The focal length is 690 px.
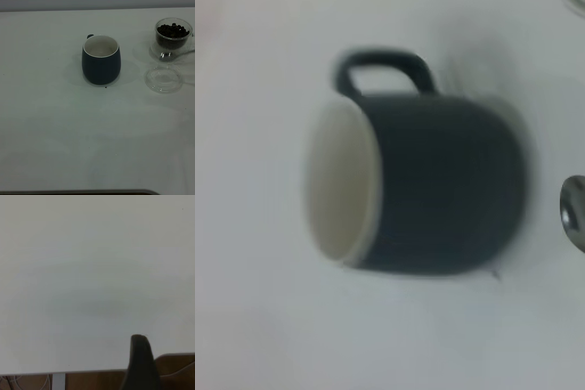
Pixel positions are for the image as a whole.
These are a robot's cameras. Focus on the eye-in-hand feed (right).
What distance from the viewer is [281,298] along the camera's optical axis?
60.5 cm

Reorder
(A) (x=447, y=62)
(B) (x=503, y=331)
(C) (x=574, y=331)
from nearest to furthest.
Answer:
1. (C) (x=574, y=331)
2. (B) (x=503, y=331)
3. (A) (x=447, y=62)

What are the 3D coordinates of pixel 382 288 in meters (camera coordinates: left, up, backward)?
(0.005, -0.063, -0.462)

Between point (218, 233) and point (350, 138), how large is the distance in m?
0.442

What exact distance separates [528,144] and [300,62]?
0.926 feet

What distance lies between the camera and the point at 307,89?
1.841 feet

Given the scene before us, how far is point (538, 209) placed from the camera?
335 mm

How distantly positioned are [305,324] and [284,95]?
19.3 cm

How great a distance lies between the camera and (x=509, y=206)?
335mm

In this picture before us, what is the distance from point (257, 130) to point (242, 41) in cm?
9.6

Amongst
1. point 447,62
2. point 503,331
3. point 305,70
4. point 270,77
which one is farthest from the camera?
point 270,77

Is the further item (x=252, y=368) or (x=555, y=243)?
(x=252, y=368)

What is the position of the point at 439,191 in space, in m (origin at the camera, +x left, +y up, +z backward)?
(-0.022, 0.001, -0.310)

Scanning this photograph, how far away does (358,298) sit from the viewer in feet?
1.606

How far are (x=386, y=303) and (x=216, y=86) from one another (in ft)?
1.292

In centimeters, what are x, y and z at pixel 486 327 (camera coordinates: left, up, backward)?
(-5.2, -7.2, -37.0)

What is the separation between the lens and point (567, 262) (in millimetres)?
319

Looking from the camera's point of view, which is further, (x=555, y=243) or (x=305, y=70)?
(x=305, y=70)

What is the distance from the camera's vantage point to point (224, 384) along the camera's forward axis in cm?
72.3

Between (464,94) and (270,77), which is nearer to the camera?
(464,94)

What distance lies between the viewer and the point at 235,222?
700 mm

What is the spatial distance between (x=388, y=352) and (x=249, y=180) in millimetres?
278

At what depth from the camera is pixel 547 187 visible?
1.081 feet
